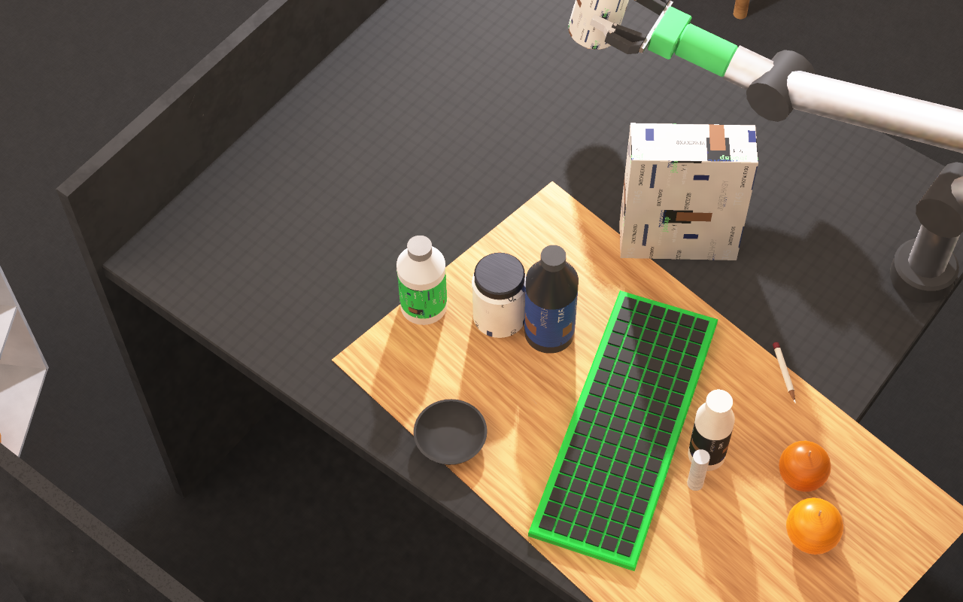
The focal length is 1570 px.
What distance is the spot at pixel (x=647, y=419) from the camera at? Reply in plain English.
Looks like 6.3 feet.
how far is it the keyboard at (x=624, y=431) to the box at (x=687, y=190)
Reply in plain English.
About 1.0 feet, straight-line.
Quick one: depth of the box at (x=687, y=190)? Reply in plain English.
The box at (x=687, y=190) sits about 6.3 feet away.
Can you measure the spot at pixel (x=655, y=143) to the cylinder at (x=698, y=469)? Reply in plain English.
It comes to 1.3 feet.
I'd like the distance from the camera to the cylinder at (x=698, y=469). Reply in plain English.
Looks like 6.0 feet.
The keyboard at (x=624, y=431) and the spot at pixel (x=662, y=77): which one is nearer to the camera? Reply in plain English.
The keyboard at (x=624, y=431) is closer.
